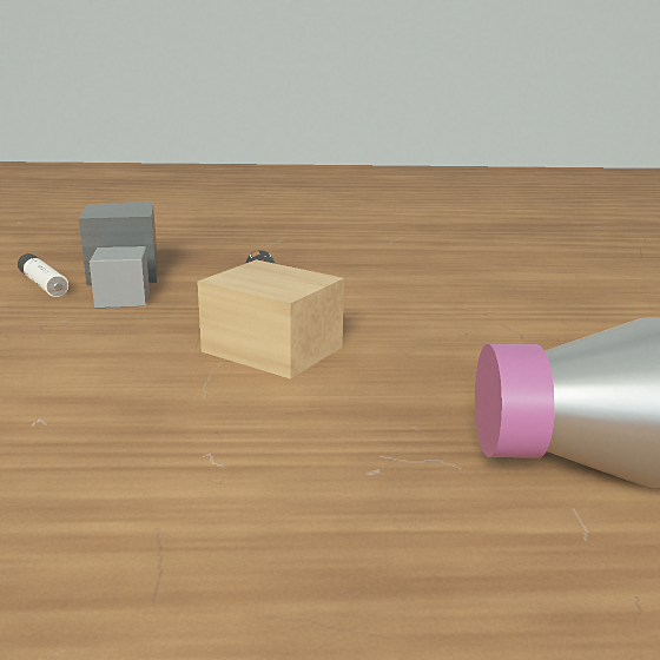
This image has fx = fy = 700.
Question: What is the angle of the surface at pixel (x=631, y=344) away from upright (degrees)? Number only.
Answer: 66

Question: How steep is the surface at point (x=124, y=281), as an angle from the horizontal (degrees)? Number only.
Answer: 90

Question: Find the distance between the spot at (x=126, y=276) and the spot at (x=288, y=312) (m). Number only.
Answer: 0.102

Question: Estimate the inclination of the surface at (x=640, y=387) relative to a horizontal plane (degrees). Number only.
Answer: 55

